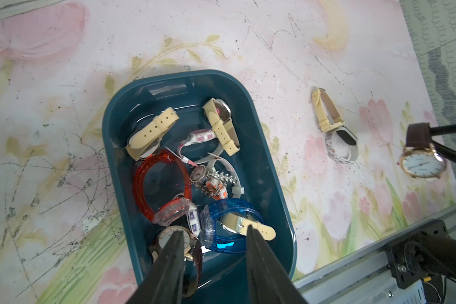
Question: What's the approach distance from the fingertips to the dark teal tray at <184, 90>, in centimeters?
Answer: In the gripper's forward direction, the gap from the tips to the dark teal tray at <184, 90> measures 16 cm.

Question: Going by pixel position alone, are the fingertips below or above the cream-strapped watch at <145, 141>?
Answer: The fingertips appear below the cream-strapped watch at <145, 141> in the picture.

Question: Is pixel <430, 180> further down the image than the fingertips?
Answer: No.

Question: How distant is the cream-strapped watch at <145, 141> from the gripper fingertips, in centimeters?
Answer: The gap between the jaw tips and the cream-strapped watch at <145, 141> is about 12 cm.

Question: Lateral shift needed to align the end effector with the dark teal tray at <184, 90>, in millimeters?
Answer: To line the gripper up with the dark teal tray at <184, 90>, it needs to move 38 mm left.

